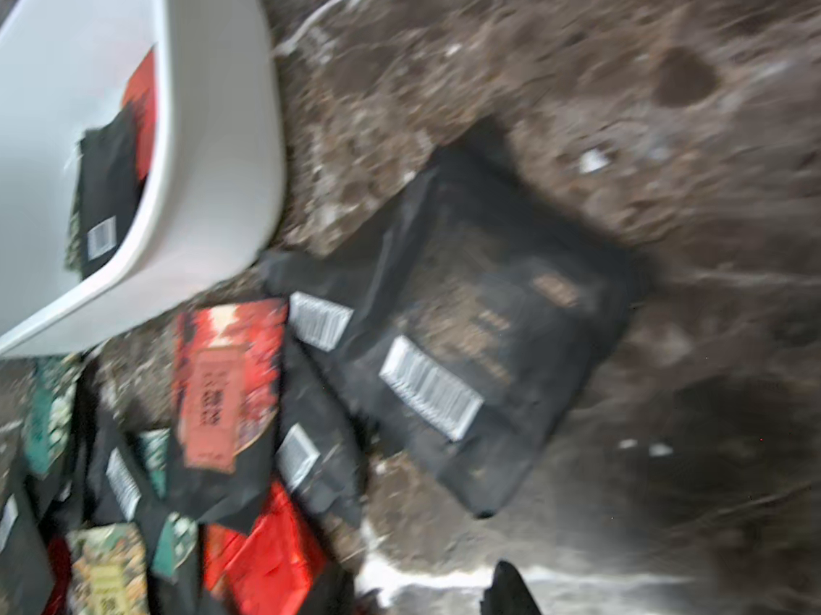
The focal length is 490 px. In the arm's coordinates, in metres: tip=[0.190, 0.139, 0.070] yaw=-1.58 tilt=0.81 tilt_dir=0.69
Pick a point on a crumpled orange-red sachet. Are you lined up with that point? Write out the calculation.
Crumpled orange-red sachet: pixel (279, 578)
Spot straight below the gripper: (530, 504)
Error right in the image: about -0.094 m
Error up in the image: about -0.036 m
Image right, in the arm's axes = (cos(yaw), sin(yaw)) = (cos(-1.58), sin(-1.58)) = (-0.009, -1.000)
Image up, in the arm's axes = (-sin(yaw), cos(yaw)) = (1.000, -0.009)
Move = error right * image right + error up * image up = -0.094 * (-0.009, -1.000) + (-0.036) * (1.000, -0.009) = (-0.035, 0.094) m
Target = tip + move = (0.190, 0.139) + (-0.035, 0.094) = (0.155, 0.233) m
Length of the move = sqrt((-0.035)^2 + 0.094^2) = 0.100 m
Lined up (within 0.02 m)? 0.100 >= 0.02, so no
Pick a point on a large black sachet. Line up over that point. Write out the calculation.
Large black sachet: pixel (482, 322)
Spot straight below the gripper: (530, 504)
Error right in the image: about -0.011 m
Error up in the image: about 0.051 m
Image right, in the arm's axes = (cos(yaw), sin(yaw)) = (cos(-1.58), sin(-1.58)) = (-0.009, -1.000)
Image up, in the arm's axes = (-sin(yaw), cos(yaw)) = (1.000, -0.009)
Move = error right * image right + error up * image up = -0.011 * (-0.009, -1.000) + 0.051 * (1.000, -0.009) = (0.051, 0.011) m
Target = tip + move = (0.190, 0.139) + (0.051, 0.011) = (0.241, 0.150) m
Length of the move = sqrt(0.051^2 + 0.011^2) = 0.052 m
Already lined up (within 0.02 m)? 0.052 >= 0.02, so no
